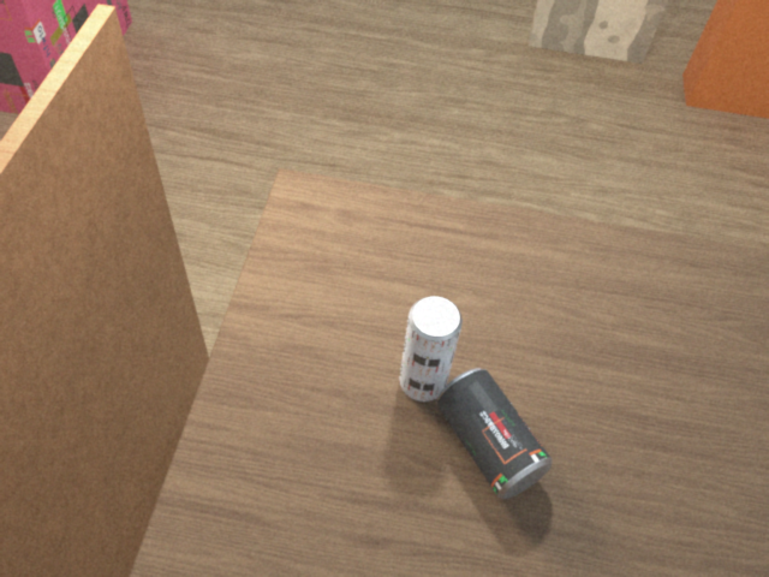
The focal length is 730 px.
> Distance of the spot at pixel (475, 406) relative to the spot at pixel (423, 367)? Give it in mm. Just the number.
66
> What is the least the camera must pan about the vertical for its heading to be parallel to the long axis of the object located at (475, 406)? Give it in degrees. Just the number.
34
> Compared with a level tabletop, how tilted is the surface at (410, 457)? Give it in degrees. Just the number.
0
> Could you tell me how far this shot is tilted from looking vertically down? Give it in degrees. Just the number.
36
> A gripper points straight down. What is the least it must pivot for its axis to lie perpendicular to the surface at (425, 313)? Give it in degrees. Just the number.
0
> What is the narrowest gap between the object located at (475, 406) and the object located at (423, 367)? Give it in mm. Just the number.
10
